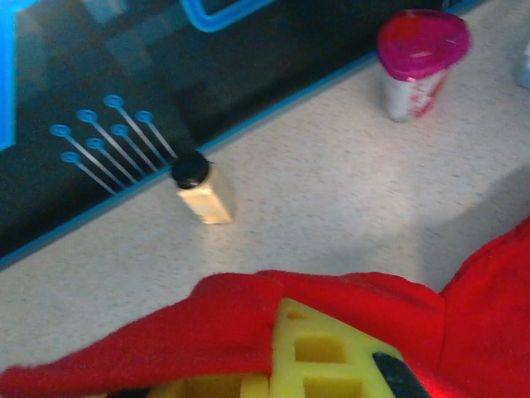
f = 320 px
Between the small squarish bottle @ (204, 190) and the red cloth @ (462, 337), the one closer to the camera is the red cloth.
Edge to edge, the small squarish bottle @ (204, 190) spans 0.053 m.
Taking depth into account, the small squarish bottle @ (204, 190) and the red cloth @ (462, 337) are 0.276 m apart.
